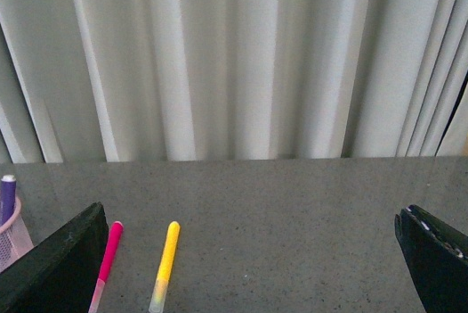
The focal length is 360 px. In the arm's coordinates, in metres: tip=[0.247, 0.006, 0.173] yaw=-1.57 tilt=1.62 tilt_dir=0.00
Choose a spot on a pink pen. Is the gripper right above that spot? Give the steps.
Pink pen: at (117, 228)
Spot straight below the gripper: below the picture
Offset right in the picture ~ -0.158 m
Offset up in the picture ~ 0.305 m
Picture right, in the arm's axes = (cos(yaw), sin(yaw)) = (cos(-1.57), sin(-1.57)) = (0.001, -1.000)
Picture up, in the arm's axes = (-sin(yaw), cos(yaw)) = (1.000, 0.001)
Move = offset right * picture right + offset up * picture up = -0.158 * (0.001, -1.000) + 0.305 * (1.000, 0.001) = (0.305, 0.158) m
Target = tip + move = (0.247, 0.006) + (0.305, 0.158) = (0.552, 0.164) m
Length of the move = sqrt(0.305**2 + 0.158**2) = 0.343 m
Lined up (within 0.02 m)? 0.343 >= 0.02, so no
